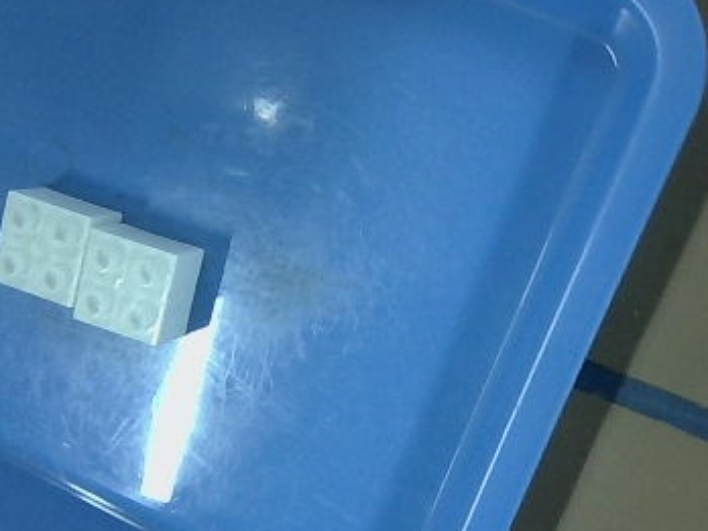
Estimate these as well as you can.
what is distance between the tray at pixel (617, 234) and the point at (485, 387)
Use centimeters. 7.5 centimeters
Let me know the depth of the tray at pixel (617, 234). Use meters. 0.257 meters
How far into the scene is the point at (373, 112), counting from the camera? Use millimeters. 306 millimeters
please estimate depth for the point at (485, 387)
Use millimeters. 305 millimeters
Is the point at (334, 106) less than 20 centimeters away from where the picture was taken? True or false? false
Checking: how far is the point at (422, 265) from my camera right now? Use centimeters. 30.8 centimeters
